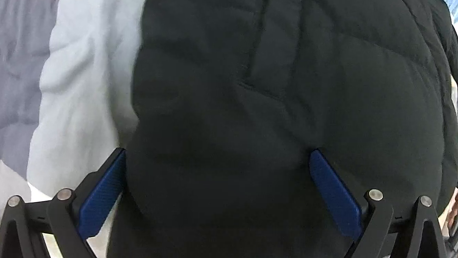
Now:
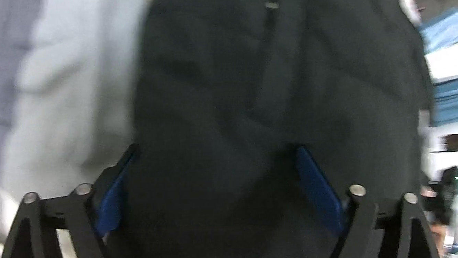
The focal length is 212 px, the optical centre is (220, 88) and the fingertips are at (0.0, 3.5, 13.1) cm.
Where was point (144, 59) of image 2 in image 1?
[144, 44]
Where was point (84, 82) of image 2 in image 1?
[96, 73]
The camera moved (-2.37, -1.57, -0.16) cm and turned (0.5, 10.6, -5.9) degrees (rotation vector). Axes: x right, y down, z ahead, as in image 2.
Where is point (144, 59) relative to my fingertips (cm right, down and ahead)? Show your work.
In image 1: (144, 44)
Lens distortion: small
Without the rotation = (144, 44) rotated by (-0.5, -10.6, 5.9) degrees = (102, 32)
Disparity in x = 102 - 144 = -42 px
Pixels from centre = 102 - 220 = -118 px
Depth = (focal length · move right - pixels from centre · move ahead) / disparity = (212 · (-2.37) - (-118) · (-0.16)) / (-42) = (-502.44 - 18.88) / (-42) = -521.32 / (-42) = 12.4 cm
Right of the camera ≈ -4.6 cm
Down from the camera ≈ -1.8 cm
From the fingertips = (right, down, depth) - fingertips = (-4.6, -1.8, 12.4) - (0.0, 3.5, 13.1) = (-4.6, -5.3, -0.7) cm
Would the fingertips close on that exact spot? no
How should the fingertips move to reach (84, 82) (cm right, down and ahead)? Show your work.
In image 1: (96, 73)
Lens distortion: significant, but it mostly cancels in the depth
Without the rotation = (96, 73) rotated by (-0.5, -10.6, 5.9) degrees = (39, 56)
Disparity in x = 39 - 84 = -45 px
Pixels from centre = 39 - 220 = -181 px
Depth = (focal length · move right - pixels from centre · move ahead) / disparity = (212 · (-2.37) - (-181) · (-0.16)) / (-45) = (-502.44 - 28.96) / (-45) = -531.4 / (-45) = 11.8 cm
Right of the camera ≈ -8.9 cm
Down from the camera ≈ -0.4 cm
From the fingertips = (right, down, depth) - fingertips = (-8.9, -0.4, 11.8) - (0.0, 3.5, 13.1) = (-8.9, -3.9, -1.3) cm
Would the fingertips close on that exact spot? no
